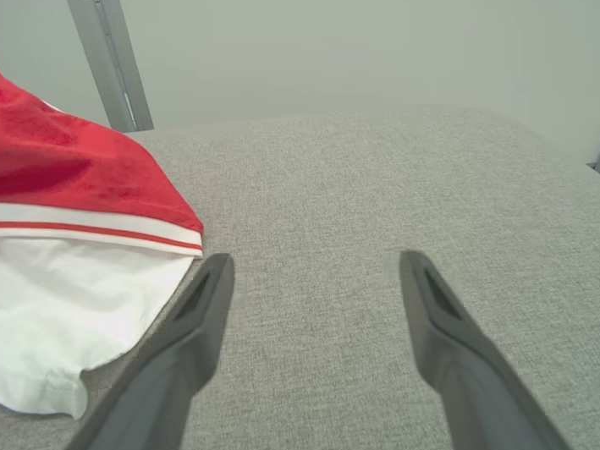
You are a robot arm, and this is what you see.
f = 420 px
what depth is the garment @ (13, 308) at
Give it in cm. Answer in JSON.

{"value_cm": 20.3}

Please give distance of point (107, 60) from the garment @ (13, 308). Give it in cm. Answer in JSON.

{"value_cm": 56.1}

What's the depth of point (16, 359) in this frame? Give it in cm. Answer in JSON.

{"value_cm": 18.7}

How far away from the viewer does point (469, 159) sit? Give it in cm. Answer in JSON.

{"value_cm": 36.5}

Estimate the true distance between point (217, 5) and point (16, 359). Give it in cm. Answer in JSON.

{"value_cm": 59.0}

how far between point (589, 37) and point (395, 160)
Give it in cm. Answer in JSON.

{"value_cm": 67.8}

